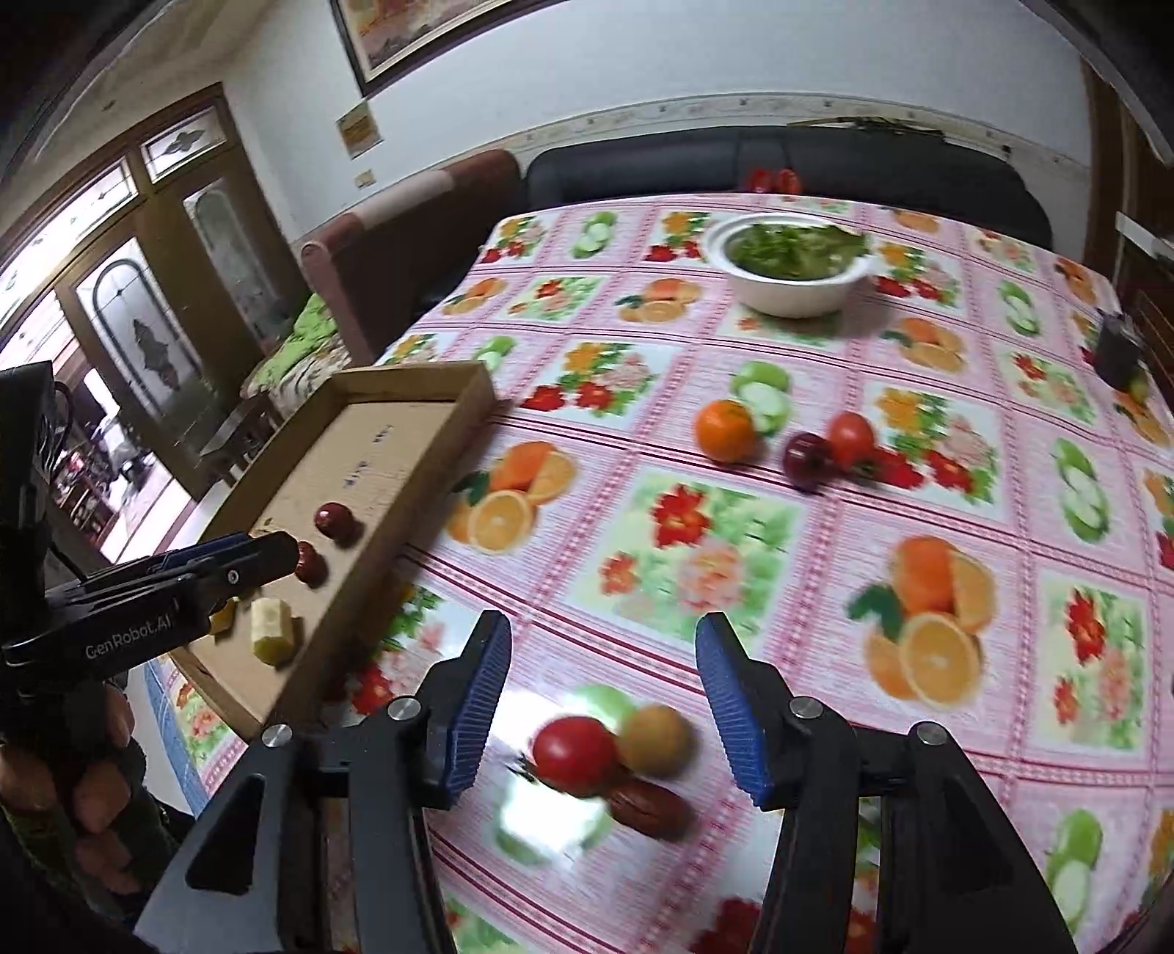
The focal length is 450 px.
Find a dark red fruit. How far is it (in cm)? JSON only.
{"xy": [808, 465], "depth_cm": 21.6}
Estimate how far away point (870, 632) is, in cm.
16.9
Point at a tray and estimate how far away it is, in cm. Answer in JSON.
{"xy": [376, 442], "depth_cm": 34.3}
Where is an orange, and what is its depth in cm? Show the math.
Pixel: (723, 428)
Endpoints: (715, 402), (735, 462)
Span in the image = sqrt((735 - 715)**2 + (462 - 402)**2) = 63 px
Actual span ~ 3.5 cm
Distance from the camera = focal length * actual span / span in the image = 450 * 3.5 / 63 = 25.0 cm
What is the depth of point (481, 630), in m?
0.10
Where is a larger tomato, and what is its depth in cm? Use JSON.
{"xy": [577, 759], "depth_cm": 14.3}
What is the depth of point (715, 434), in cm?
23.8
